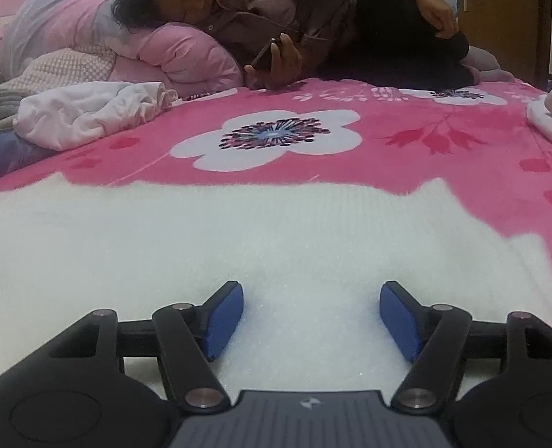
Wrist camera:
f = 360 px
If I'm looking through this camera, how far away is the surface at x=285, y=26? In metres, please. 0.776
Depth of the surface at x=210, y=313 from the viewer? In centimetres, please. 10.4
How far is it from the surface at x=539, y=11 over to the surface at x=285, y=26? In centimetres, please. 229.0
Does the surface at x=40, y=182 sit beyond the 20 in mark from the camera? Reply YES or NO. NO
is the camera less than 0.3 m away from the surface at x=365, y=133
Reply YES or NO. NO
